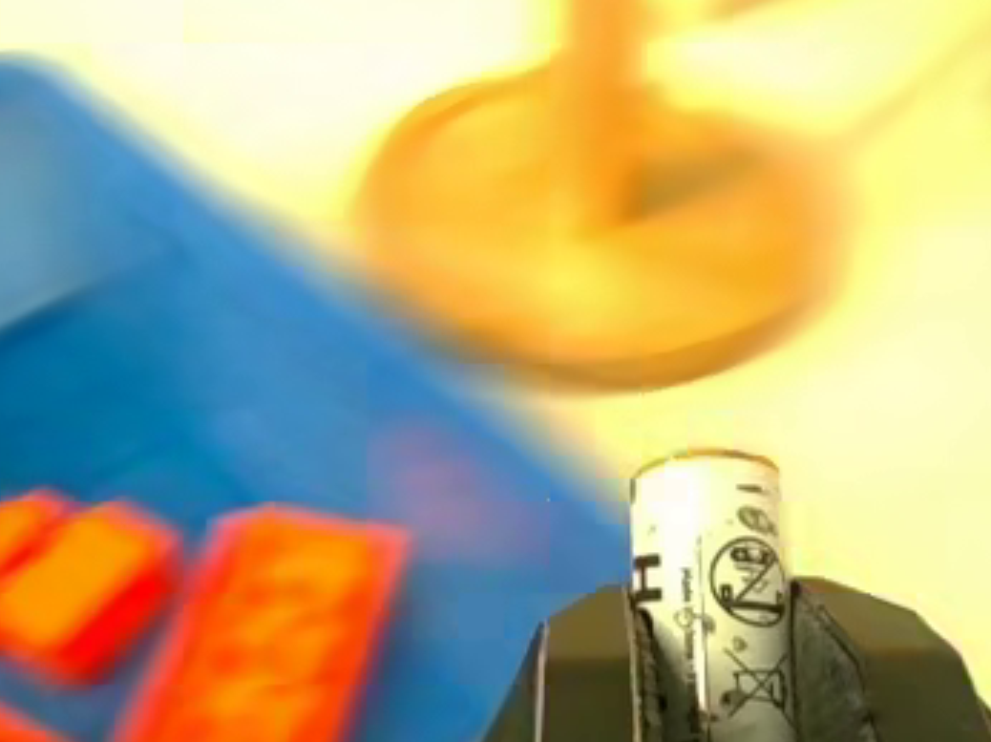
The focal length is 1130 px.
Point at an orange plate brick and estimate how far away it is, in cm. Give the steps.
Position in the image: (236, 726)
Edges: (174, 633), (355, 695)
Apparent size = √((355 - 174)² + (695 - 633)²) = 191 px
Real size ≈ 3.5 cm
Depth = focal length × real size / apparent size = 1130 × 3.5 / 191 = 20.7 cm
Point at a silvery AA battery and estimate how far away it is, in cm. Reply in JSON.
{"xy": [711, 588], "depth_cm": 9.3}
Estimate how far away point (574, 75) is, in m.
0.292
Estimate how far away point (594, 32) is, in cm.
28.7
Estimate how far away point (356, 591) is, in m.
0.213
